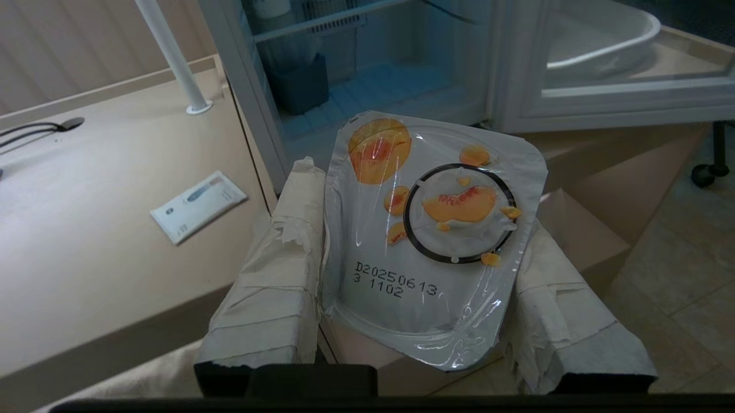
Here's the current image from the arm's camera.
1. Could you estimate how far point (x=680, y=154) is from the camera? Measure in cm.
approximately 79.0 cm
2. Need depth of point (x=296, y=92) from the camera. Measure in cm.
approximately 58.7 cm
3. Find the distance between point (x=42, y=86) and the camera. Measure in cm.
approximately 84.6 cm
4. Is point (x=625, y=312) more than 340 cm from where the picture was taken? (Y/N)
N
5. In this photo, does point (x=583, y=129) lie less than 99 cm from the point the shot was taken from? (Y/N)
Y
